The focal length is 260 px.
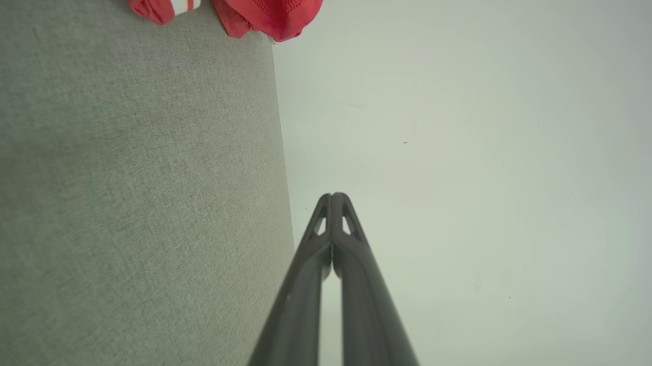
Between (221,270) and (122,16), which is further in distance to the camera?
(221,270)

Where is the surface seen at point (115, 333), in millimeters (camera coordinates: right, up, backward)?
(-126, -90, -146)

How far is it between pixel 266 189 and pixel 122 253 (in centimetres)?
27.1

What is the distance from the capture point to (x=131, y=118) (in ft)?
0.539

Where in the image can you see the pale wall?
[467,150]

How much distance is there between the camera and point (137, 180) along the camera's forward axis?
0.546ft

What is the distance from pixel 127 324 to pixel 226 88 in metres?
0.244

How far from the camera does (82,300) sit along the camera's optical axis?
0.428ft

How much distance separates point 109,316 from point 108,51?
0.155m

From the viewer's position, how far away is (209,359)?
0.231 m

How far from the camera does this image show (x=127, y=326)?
6.05 inches

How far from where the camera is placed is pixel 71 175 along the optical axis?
5.08 inches

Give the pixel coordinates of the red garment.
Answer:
[270, 9]

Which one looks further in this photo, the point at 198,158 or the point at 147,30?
the point at 198,158

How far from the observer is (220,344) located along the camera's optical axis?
249 mm

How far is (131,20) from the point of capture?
0.543 ft

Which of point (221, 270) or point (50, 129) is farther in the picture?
point (221, 270)

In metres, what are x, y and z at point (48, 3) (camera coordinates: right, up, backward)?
(-0.133, 0.087, -0.118)

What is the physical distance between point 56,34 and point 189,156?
0.367 ft
